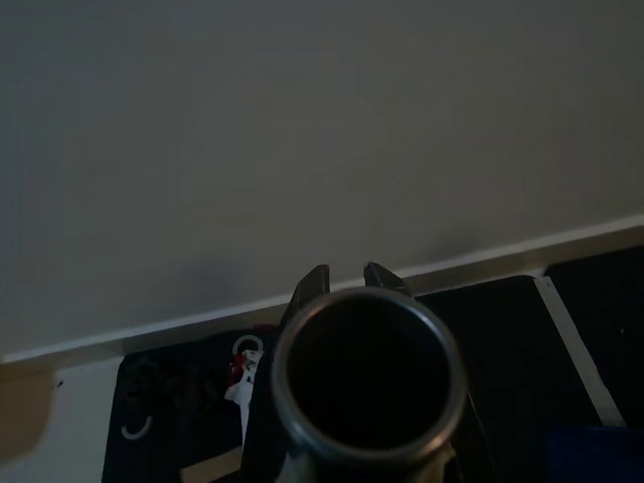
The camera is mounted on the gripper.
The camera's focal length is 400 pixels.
What's the straight distance from the spot at pixel <426, 37> over to the spot at pixel <370, 464>? I need it in mm. -> It comes to 357mm.
How much distance separates the camera from the spot at pixel <54, 411>? I need it in mm. -> Estimated at 789mm.
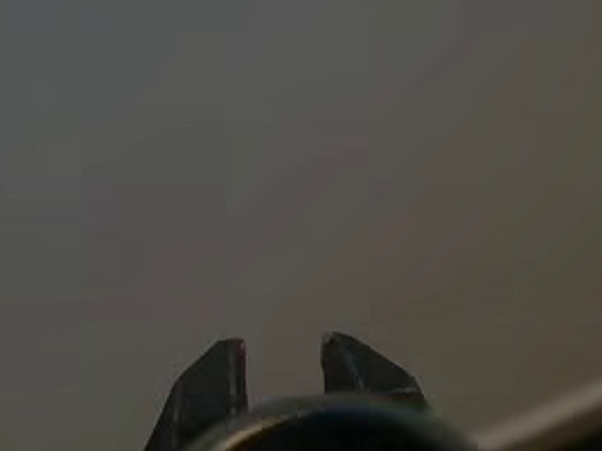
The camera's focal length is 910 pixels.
What's the straight distance from the spot at pixel <357, 32> over to the spot at pixel <224, 52>? I need it in mm. -> It comes to 54mm.
How much distance separates the camera from the spot at pixel <71, 131>? I need it in mm. -> Estimated at 298mm.
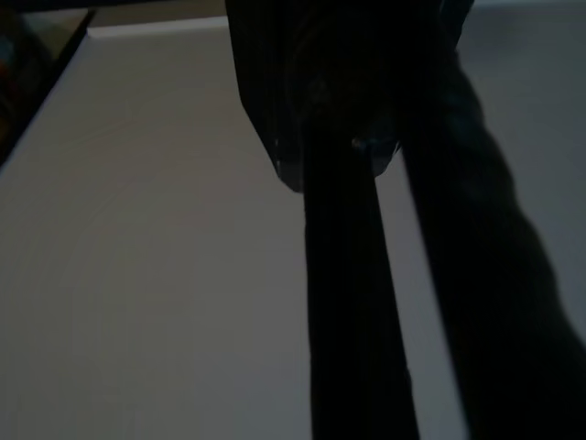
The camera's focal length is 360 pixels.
What's the straight distance from the spot at pixel <147, 402> over to the spot at pixel <157, 398>? I need it in mm. -> It comes to 10mm.
How much distance separates the camera from the spot at pixel <220, 298>? I need it in mm. -> Estimated at 415mm.
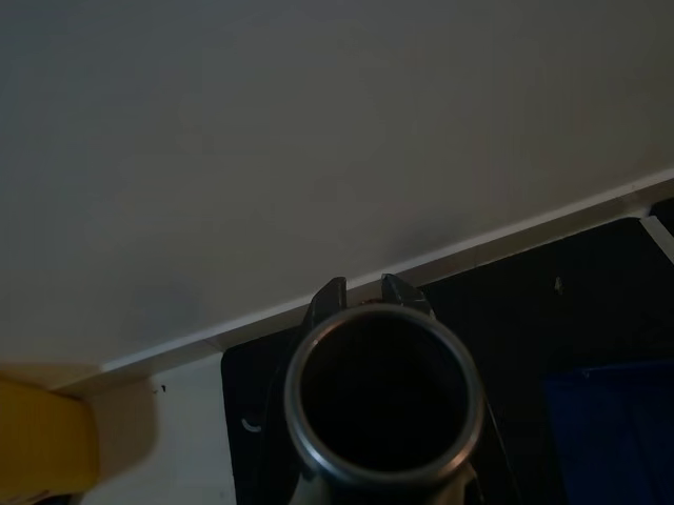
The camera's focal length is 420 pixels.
What's the straight distance from the spot at pixel <314, 28> over to the spot at pixel <220, 402>? I need it in mm. -> It comes to 649mm.
How much distance separates the camera from the spot at pixel <301, 259>? I need it in mm. -> Estimated at 612mm.
